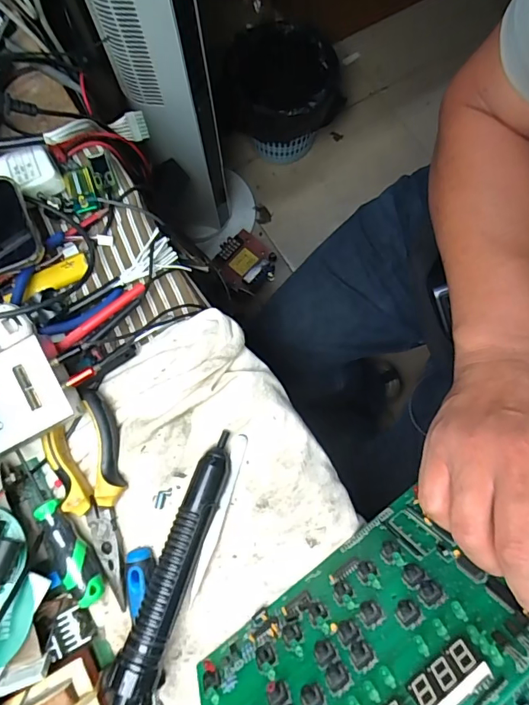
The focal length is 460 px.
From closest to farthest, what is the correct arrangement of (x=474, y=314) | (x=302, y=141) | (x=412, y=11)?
(x=474, y=314)
(x=302, y=141)
(x=412, y=11)

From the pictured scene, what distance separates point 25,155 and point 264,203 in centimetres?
80.1

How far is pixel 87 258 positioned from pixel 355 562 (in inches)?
13.43

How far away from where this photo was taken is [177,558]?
13.24 inches

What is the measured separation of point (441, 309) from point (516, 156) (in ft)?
0.47

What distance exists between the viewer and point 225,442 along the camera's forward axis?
1.239 feet

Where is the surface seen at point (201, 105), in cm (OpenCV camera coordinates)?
(-10.1, -39.6, 70.6)

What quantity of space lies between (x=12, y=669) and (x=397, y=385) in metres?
0.79

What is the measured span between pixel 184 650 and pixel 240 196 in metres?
0.99

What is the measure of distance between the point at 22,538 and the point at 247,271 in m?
0.74

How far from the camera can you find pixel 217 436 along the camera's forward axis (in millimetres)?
379

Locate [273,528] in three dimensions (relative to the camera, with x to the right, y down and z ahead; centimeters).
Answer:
(0.8, 13.7, 36.8)

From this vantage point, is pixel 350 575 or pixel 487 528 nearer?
pixel 487 528

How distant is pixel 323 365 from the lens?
588 millimetres

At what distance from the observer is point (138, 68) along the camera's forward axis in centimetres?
62.5

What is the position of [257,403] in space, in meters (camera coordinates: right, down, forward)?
(-0.005, 0.042, 0.385)

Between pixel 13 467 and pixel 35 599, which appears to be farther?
pixel 13 467

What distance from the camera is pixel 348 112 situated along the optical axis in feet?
3.97

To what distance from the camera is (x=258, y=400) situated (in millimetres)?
385

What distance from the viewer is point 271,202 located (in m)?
1.15

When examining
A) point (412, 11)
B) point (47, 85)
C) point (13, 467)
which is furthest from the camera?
point (412, 11)

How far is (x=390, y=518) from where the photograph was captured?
364 millimetres

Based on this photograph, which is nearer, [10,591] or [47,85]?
[10,591]
